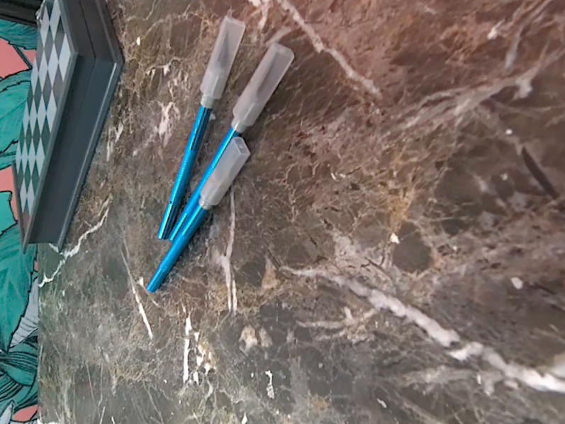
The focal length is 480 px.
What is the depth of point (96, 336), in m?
0.439
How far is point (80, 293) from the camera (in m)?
0.481
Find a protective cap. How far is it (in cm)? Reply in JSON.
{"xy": [232, 29], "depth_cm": 25.1}
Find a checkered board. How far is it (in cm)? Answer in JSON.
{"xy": [76, 70], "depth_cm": 38.5}
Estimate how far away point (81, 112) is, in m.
0.417
